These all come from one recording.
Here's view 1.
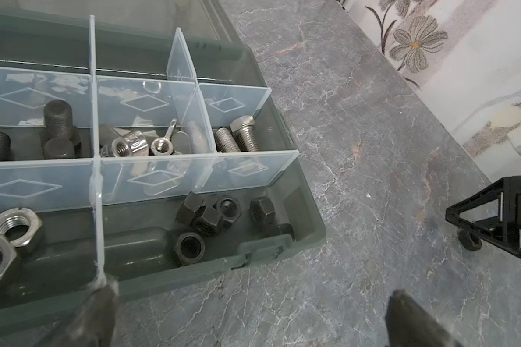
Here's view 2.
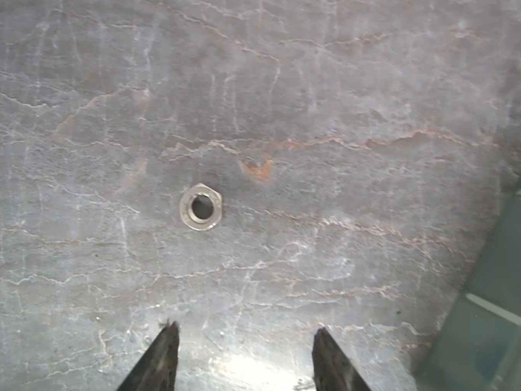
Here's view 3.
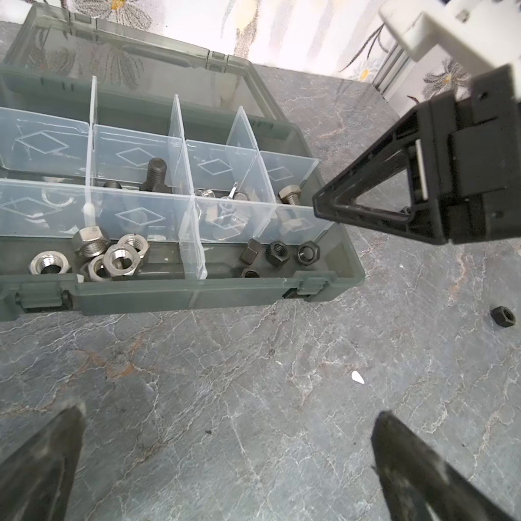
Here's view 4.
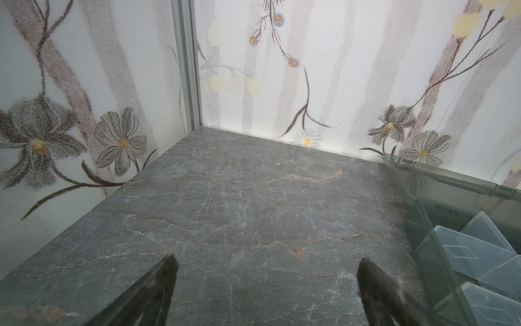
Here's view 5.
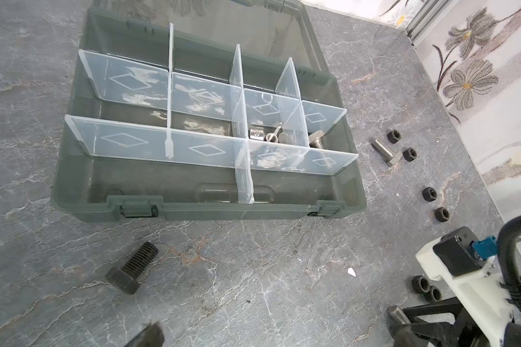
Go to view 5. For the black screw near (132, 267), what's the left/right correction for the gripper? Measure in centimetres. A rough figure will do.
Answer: 12 cm left
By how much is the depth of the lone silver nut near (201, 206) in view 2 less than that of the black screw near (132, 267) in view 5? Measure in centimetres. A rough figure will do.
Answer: 4 cm
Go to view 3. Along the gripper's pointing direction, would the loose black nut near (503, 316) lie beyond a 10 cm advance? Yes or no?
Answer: yes
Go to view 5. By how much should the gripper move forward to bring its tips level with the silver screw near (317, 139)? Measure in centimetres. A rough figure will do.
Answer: roughly 27 cm
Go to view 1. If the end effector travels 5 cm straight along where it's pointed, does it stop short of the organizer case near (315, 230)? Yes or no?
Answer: yes
